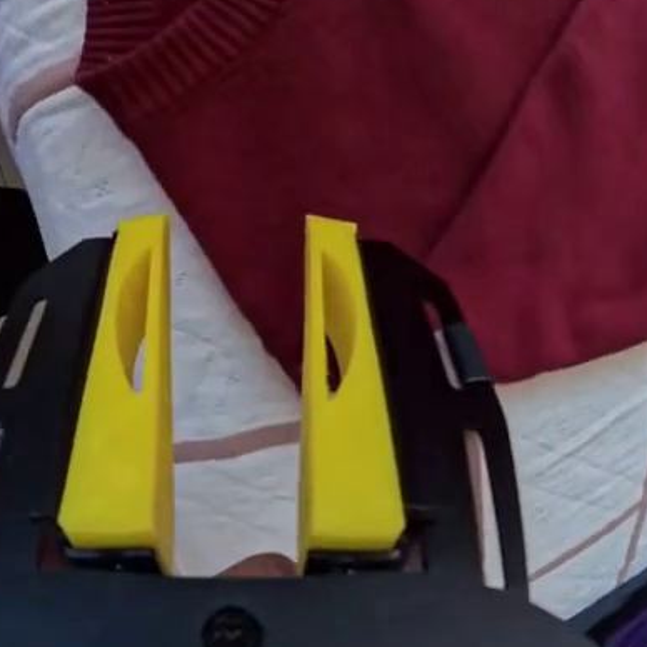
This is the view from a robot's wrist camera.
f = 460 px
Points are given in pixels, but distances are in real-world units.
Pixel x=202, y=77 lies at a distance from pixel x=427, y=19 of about 0.087 meters.
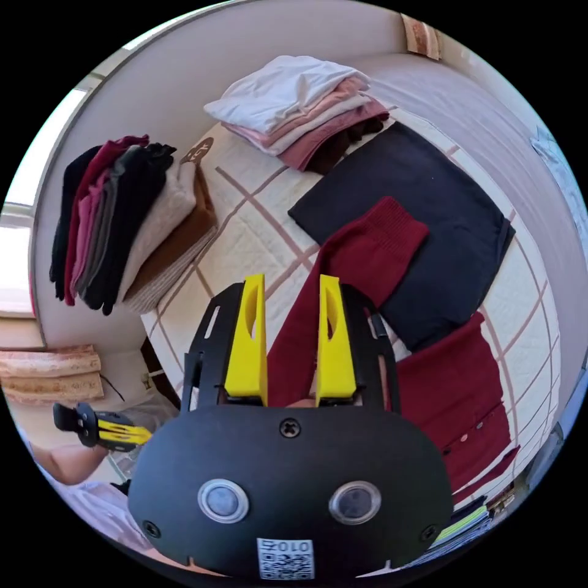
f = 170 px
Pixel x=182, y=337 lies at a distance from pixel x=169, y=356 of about 0.094 meters.
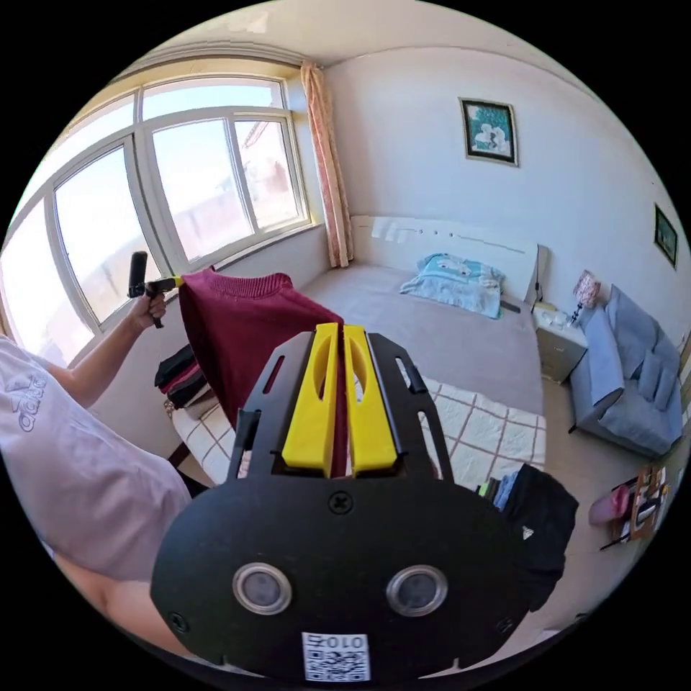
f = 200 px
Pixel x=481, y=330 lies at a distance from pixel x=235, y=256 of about 1.771 meters.
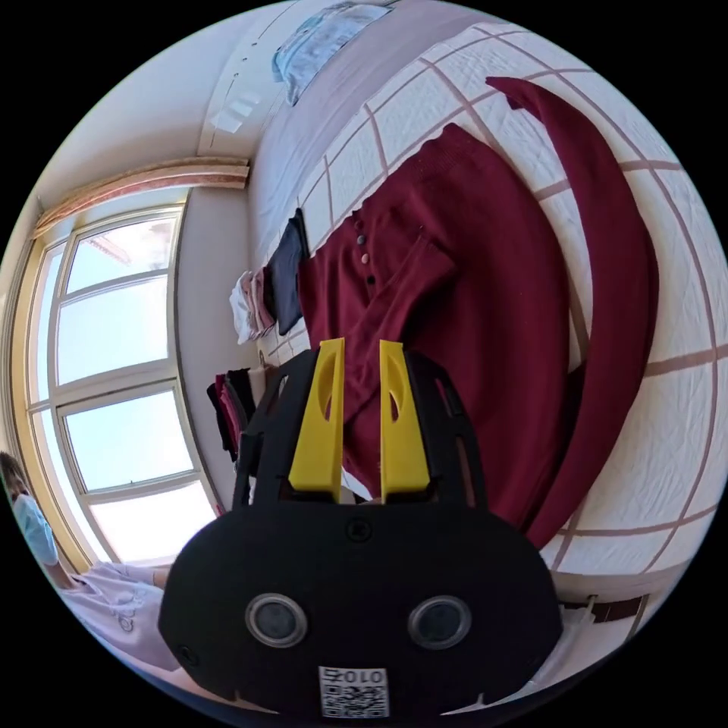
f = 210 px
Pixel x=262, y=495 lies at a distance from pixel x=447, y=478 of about 0.058 meters.
